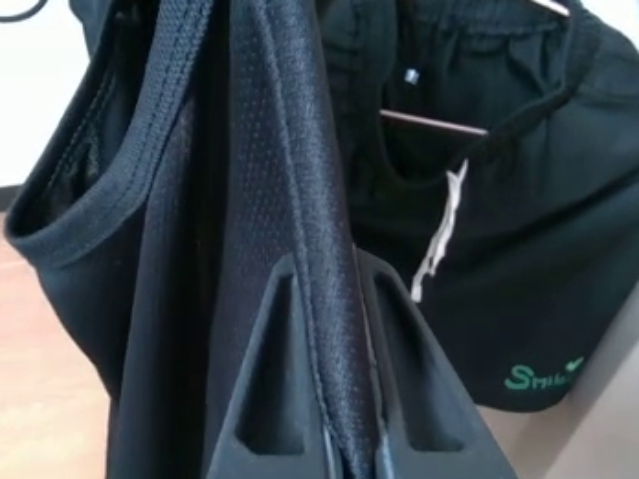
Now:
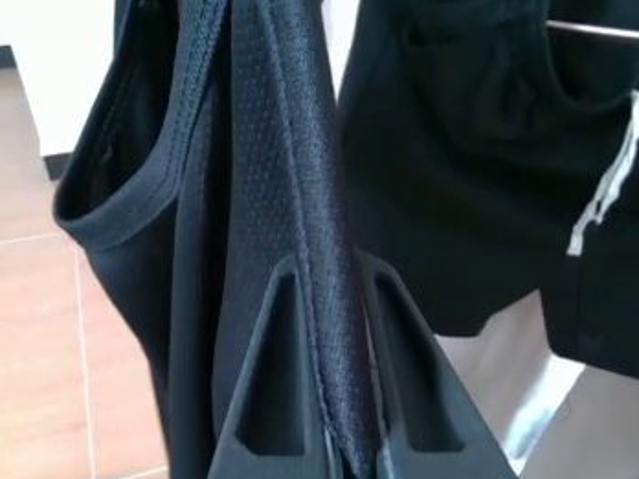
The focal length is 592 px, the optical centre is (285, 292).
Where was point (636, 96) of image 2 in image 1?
[451, 177]
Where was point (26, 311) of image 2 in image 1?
out of view
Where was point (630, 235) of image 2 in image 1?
[455, 287]
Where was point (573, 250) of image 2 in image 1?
[415, 298]
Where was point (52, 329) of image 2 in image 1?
out of view
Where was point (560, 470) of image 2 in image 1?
out of view
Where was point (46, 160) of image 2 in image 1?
out of view
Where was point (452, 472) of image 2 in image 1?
on the gripper
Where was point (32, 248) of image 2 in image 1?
out of view
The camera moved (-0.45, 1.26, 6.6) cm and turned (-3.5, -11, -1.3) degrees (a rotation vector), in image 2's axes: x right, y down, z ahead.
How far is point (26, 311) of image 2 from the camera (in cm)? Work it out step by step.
Same point in image 1: out of view, so can't triangulate
Depth by eye ≈ 148.7 cm
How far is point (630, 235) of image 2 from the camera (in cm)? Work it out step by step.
Same point in image 1: (455, 287)
Lens distortion: small
With the camera's turn undone = (455, 287) rotated by (3.5, 11, 1.3) degrees = (588, 254)
Shift in x = 588 - 630 = -42 px
Pixels from centre = 588 - 285 = 303 px
Depth = (focal length · move right - pixels from centre · move ahead) / shift = (592 · (-0.45) - 303 · 6.6) / (-42) = (-266.4 - 1999.8) / (-42) = -2266.2 / (-42) = 54.0 cm
